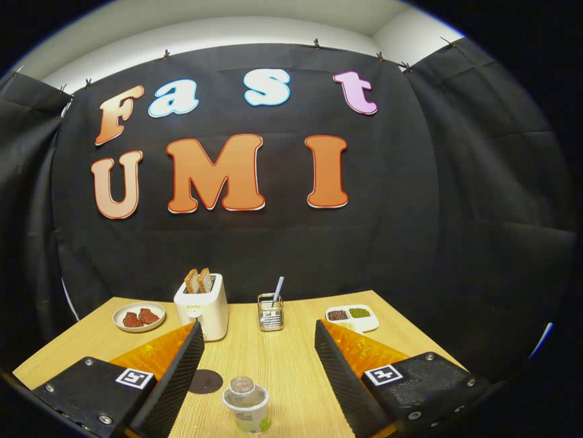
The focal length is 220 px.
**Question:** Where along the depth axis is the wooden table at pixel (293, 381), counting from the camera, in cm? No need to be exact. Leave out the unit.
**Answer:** 33

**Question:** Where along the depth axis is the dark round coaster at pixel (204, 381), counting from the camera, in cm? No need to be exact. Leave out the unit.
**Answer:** 30

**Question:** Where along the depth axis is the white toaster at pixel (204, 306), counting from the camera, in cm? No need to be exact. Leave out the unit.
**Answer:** 46

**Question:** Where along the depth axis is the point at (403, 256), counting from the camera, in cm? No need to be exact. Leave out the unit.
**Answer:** 83

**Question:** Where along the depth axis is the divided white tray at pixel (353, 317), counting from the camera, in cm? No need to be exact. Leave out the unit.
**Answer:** 58

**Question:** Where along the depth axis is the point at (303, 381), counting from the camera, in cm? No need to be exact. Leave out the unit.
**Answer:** 33

